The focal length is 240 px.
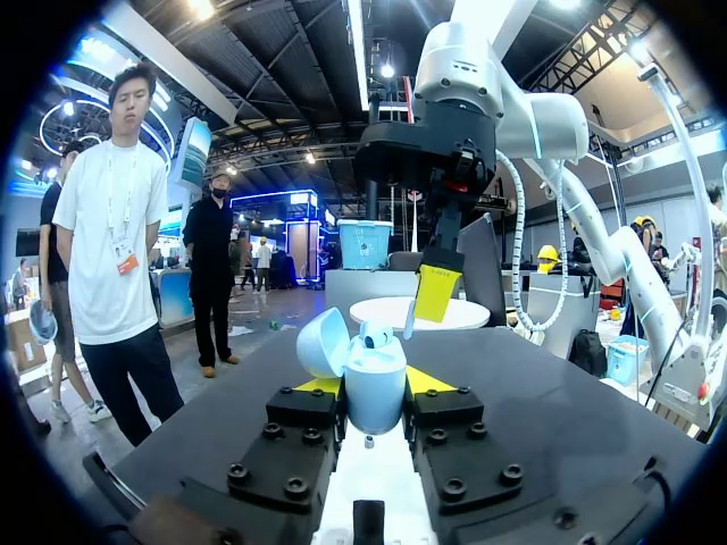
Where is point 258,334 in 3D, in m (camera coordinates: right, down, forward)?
(-1.344, 0.655, 2.491)

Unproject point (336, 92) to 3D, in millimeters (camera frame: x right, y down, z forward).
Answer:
(-700, -3451, 3428)

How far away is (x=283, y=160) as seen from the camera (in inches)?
215.29

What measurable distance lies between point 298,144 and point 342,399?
6330 millimetres

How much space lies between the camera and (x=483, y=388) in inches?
12.64

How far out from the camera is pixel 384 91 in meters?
2.54

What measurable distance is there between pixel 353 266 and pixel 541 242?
5.29m

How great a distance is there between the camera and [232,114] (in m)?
2.74

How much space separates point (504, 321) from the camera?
0.91 metres

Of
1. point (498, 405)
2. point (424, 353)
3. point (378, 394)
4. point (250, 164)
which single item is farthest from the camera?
point (250, 164)

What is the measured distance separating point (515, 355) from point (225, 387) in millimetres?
557

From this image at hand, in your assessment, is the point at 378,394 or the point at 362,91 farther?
the point at 362,91

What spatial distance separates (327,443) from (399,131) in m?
0.19

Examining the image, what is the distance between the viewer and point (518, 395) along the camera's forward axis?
28.2 centimetres

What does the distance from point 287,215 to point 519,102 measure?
6.45 meters

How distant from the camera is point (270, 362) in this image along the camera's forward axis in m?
0.42

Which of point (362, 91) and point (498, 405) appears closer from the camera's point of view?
point (498, 405)

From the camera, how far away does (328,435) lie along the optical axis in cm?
6.6

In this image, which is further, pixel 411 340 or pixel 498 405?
pixel 411 340

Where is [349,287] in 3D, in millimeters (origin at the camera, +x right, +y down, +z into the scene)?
(-149, 59, 1415)

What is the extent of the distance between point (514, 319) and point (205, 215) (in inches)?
90.11

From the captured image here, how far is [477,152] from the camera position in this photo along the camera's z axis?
14.7 centimetres

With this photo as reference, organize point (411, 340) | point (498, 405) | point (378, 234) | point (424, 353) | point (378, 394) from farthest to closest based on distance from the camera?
1. point (378, 234)
2. point (411, 340)
3. point (424, 353)
4. point (498, 405)
5. point (378, 394)
